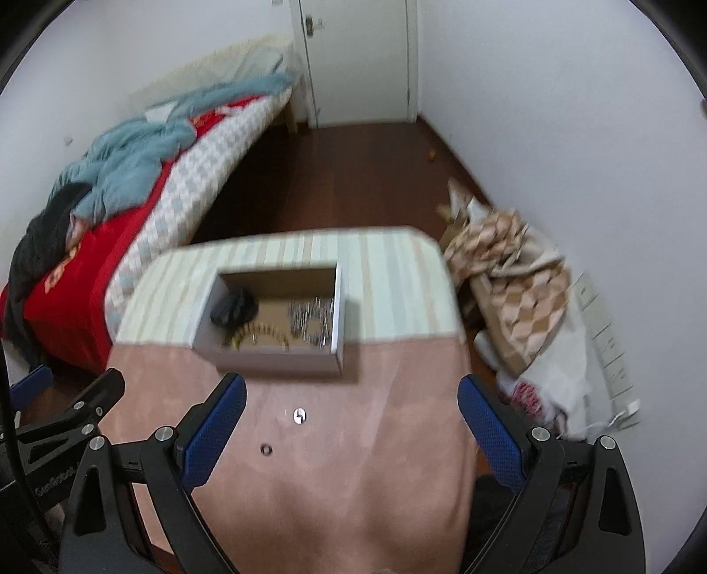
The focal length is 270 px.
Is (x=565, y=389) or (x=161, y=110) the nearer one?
(x=565, y=389)

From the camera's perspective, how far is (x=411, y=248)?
1.398 feet

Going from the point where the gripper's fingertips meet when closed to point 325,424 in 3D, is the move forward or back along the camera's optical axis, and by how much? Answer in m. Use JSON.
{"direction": "forward", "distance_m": 0.162}

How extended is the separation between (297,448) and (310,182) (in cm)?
141.1

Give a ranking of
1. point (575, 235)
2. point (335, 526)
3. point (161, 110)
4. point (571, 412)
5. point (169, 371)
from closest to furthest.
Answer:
point (335, 526) < point (169, 371) < point (571, 412) < point (575, 235) < point (161, 110)

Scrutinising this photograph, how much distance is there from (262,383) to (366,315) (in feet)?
0.545

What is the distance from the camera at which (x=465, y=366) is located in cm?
33.1

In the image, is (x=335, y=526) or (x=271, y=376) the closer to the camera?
(x=335, y=526)

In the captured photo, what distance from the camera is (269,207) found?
51.05 inches

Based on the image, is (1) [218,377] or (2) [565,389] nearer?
(1) [218,377]

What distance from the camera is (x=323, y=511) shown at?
0.230 metres

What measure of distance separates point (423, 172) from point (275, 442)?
5.021 feet

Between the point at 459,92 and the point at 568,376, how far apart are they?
57.27 inches

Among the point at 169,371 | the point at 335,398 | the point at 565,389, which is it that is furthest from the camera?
the point at 565,389

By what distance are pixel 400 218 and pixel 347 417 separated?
1.038 meters

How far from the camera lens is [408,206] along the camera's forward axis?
122.4 centimetres

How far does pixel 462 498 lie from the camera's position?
0.232 m

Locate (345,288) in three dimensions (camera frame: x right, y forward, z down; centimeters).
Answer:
(-1.0, 40.2, -1.6)

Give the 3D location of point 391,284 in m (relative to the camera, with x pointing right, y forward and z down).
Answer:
(0.059, 0.398, -0.023)

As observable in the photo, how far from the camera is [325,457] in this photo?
0.268m

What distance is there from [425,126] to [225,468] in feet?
7.716

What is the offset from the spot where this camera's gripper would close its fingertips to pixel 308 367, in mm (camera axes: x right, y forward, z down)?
(-52, 179, 42)

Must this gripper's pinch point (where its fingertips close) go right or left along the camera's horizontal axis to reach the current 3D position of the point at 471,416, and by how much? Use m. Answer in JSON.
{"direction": "right", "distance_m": 0.046}

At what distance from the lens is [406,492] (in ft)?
0.781

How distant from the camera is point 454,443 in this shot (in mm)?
266

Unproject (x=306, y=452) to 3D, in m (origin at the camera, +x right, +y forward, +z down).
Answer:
(-0.052, 0.273, 0.173)

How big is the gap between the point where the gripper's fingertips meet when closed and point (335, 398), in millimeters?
198
